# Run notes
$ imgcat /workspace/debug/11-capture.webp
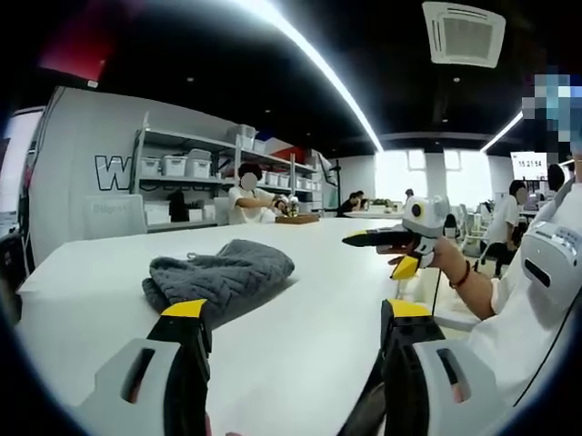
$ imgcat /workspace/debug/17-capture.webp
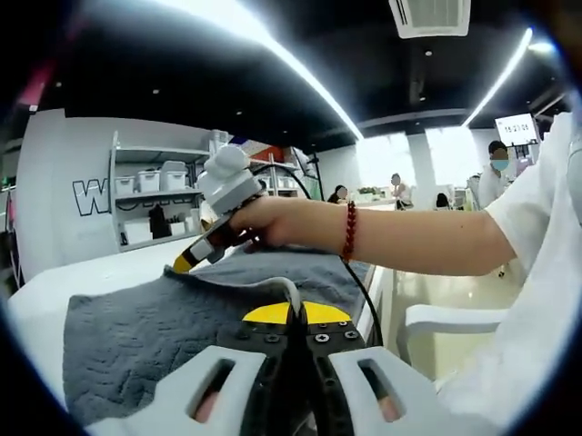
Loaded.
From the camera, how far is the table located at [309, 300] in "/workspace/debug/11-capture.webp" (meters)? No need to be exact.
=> 0.3 m
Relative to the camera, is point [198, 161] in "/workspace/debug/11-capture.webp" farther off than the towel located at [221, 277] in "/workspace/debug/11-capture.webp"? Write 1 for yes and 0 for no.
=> 1
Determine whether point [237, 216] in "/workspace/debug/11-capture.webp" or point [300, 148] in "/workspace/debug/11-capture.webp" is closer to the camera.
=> point [237, 216] in "/workspace/debug/11-capture.webp"
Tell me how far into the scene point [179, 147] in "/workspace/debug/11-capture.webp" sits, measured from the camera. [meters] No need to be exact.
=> 2.3 m
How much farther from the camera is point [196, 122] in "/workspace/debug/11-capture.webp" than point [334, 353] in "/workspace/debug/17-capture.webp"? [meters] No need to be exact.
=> 2.5 m
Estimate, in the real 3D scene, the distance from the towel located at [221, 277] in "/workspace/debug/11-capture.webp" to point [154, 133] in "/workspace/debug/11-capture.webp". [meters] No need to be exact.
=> 2.4 m
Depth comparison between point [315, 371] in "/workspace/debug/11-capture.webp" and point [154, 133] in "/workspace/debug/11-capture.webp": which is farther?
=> point [154, 133] in "/workspace/debug/11-capture.webp"
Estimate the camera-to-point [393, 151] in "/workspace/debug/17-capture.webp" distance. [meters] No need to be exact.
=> 4.6 m
